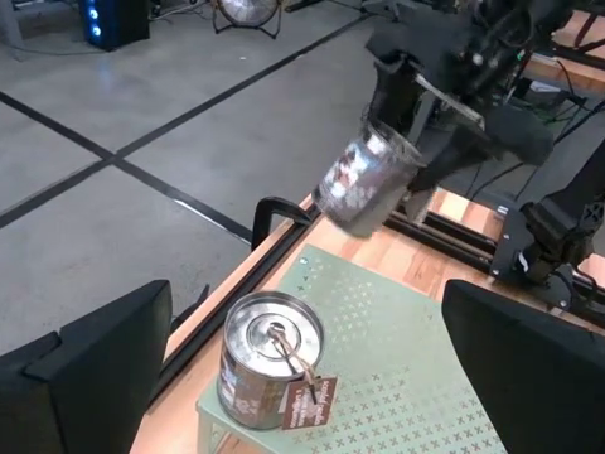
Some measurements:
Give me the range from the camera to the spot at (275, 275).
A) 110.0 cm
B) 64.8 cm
B
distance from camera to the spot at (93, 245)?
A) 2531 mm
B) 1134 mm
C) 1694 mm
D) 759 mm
C
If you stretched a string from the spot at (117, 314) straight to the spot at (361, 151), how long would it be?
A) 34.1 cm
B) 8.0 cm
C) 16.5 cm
A
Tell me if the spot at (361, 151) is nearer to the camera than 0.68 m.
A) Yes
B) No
A
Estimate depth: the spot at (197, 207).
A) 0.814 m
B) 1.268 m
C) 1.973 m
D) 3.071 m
C
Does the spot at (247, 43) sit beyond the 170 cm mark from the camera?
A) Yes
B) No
A
